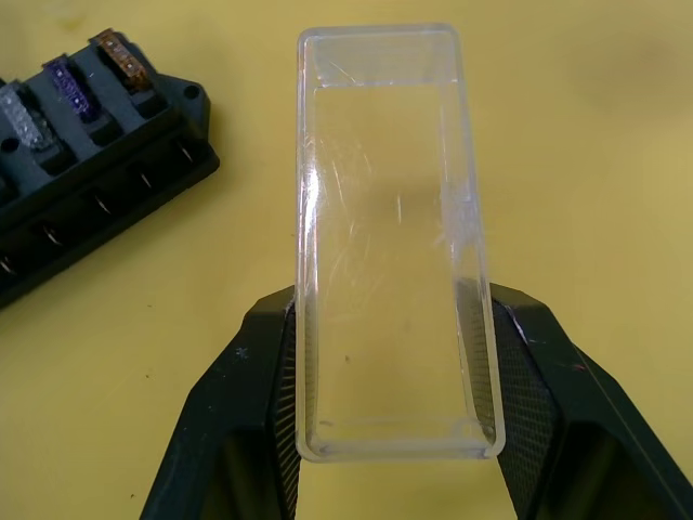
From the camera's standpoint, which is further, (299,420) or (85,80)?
(85,80)

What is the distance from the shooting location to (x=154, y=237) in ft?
0.468

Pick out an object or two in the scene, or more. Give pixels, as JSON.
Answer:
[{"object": "transparent rectangular plastic cover", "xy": [384, 217]}]

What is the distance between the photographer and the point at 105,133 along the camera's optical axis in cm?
11.7

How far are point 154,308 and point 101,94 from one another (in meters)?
0.067

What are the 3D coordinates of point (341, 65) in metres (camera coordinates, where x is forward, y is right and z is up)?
(0.102, -0.001, 0.048)

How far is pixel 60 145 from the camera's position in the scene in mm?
114

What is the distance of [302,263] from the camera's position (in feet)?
0.274

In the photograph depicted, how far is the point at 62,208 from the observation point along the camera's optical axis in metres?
0.121

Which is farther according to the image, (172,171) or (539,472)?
(172,171)

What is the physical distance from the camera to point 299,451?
74 mm

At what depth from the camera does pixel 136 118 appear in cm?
12.0

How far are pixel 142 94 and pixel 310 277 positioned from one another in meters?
0.082

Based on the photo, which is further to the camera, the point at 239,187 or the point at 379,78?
the point at 239,187

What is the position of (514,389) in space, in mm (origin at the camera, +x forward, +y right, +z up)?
(70, 28, -22)

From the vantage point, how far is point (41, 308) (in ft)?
0.442

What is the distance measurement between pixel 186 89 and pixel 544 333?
12.7 cm

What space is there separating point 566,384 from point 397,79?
0.080 m
